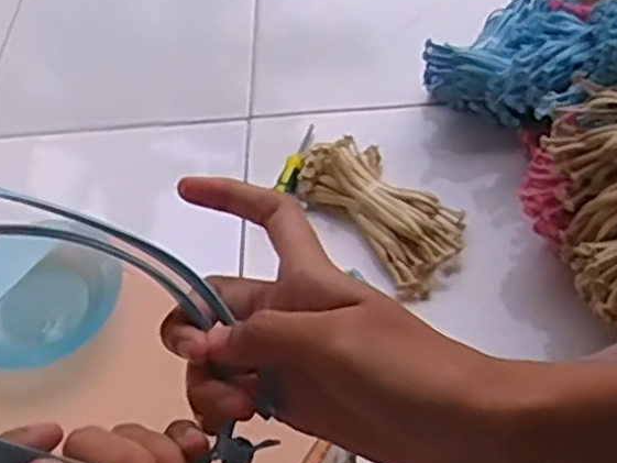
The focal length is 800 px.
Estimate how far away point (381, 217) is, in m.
0.91
